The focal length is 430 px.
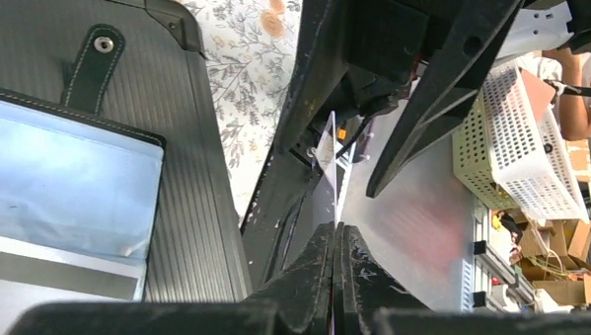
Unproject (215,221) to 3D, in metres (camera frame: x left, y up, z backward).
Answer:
(0.055, -0.039, -0.308)

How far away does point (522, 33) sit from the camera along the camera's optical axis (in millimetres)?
455

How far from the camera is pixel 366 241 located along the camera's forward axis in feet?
1.95

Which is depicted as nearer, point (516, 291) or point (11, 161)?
point (11, 161)

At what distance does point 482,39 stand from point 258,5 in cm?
47.1

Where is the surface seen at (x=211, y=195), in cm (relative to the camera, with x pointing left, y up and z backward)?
(5.9, -2.0, -31.2)

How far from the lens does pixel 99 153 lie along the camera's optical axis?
0.26 m

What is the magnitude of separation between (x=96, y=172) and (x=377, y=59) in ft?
0.57

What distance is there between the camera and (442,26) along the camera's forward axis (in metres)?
0.19

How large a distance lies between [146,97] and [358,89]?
288mm

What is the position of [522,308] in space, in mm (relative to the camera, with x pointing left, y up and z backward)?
(-523, -325, -910)

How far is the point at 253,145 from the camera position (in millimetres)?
505

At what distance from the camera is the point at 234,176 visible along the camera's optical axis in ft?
1.55

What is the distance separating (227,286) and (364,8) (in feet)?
0.66

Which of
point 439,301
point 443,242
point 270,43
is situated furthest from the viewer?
point 443,242

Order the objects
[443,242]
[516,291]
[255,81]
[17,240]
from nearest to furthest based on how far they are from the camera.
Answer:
[17,240] < [255,81] < [443,242] < [516,291]

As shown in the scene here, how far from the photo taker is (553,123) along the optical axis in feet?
3.02

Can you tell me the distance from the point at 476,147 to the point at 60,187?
2.534 feet

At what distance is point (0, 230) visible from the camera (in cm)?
22.1

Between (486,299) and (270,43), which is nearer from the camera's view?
(270,43)

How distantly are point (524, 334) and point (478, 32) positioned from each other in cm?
16.0

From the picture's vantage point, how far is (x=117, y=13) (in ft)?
1.02

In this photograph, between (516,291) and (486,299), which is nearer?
(486,299)
